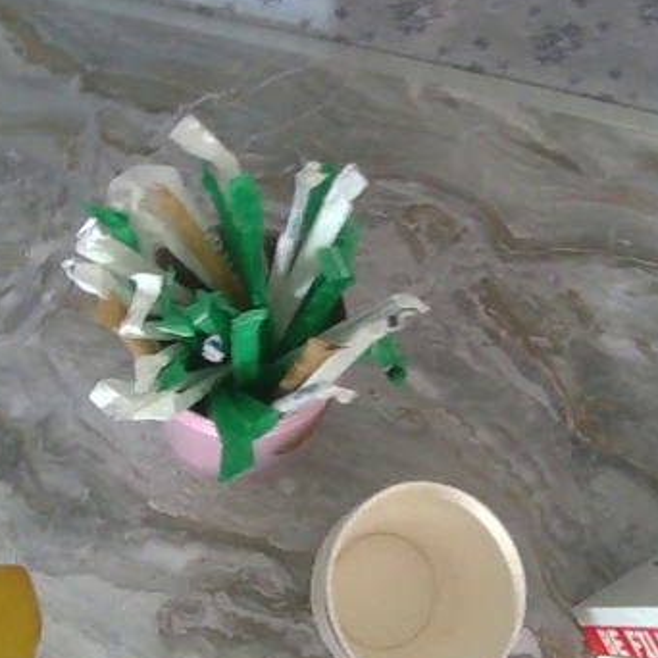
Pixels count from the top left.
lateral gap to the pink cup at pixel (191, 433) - Left: 9.1 cm
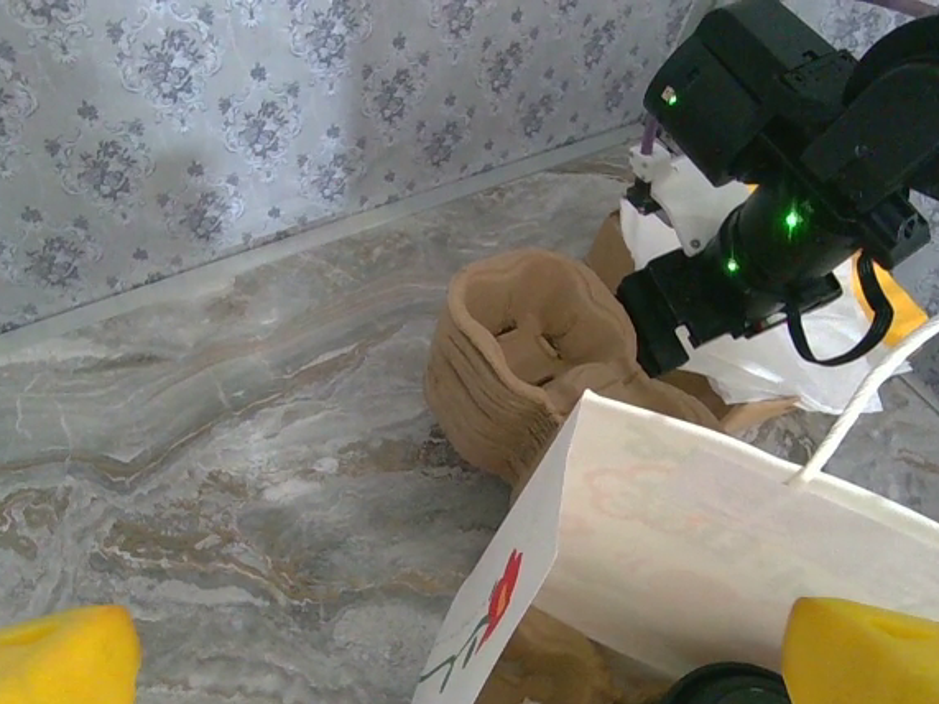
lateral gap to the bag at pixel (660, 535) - Right: 8.2 cm
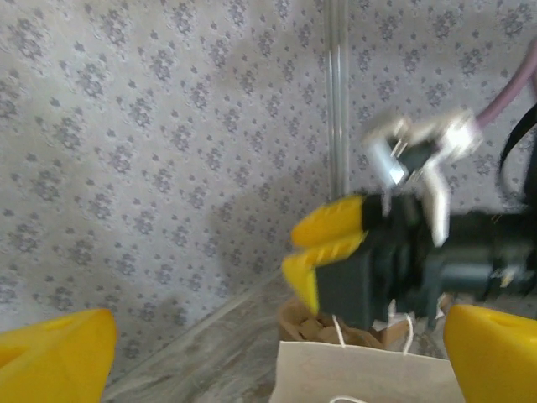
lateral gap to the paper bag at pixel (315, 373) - Right: 5.1 cm
